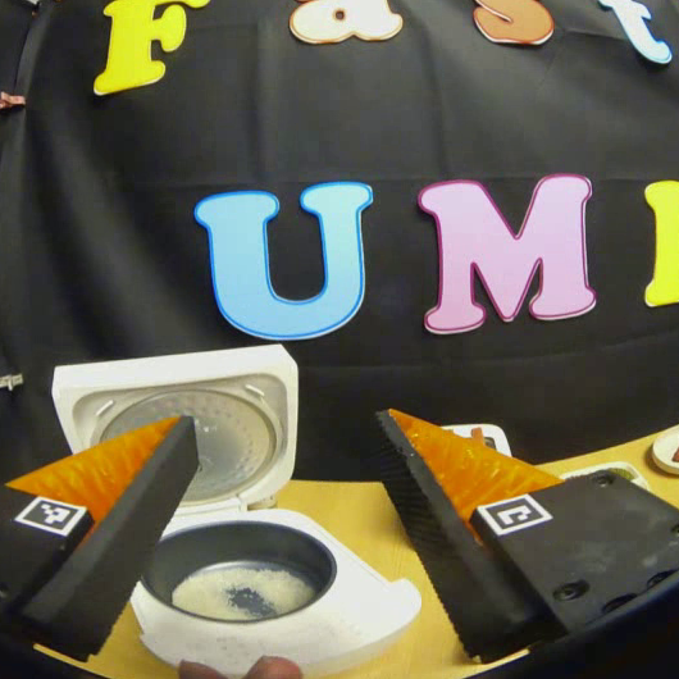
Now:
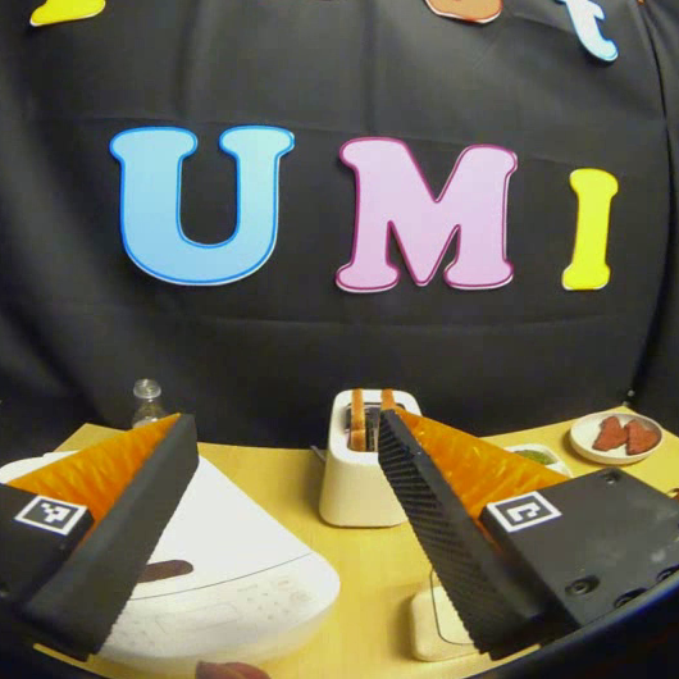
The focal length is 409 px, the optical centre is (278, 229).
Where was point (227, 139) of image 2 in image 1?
[307, 197]
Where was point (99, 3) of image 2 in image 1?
[159, 67]
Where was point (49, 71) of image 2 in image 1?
[122, 140]
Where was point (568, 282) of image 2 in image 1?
[650, 299]
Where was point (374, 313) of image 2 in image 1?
[464, 351]
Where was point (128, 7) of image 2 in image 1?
[188, 67]
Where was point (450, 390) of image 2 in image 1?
[540, 416]
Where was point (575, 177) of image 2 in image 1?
[650, 192]
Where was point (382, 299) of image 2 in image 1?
[471, 337]
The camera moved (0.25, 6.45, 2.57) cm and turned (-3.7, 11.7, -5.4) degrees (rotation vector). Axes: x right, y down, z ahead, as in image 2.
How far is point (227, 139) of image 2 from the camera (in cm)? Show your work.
In image 1: (307, 197)
Lens distortion: too large to triangulate
Depth by eye ≈ 70.6 cm
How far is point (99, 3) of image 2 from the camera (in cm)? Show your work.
In image 1: (159, 67)
Lens distortion: too large to triangulate
Depth by eye ≈ 69.0 cm
